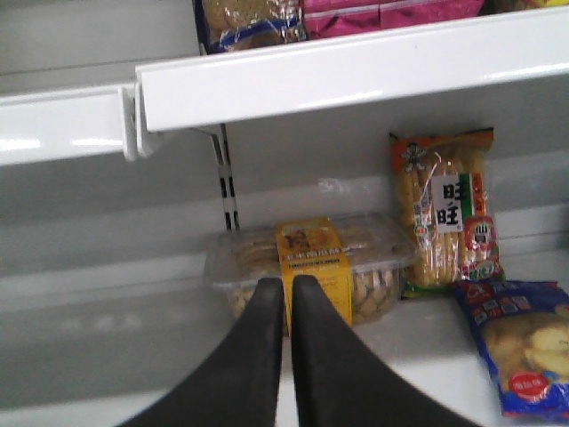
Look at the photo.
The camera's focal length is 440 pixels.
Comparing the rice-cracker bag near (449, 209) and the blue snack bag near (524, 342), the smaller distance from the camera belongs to the blue snack bag.
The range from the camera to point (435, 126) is twenty-three inches.
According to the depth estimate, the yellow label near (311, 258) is nineteen inches from the camera.
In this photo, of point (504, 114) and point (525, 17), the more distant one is point (504, 114).
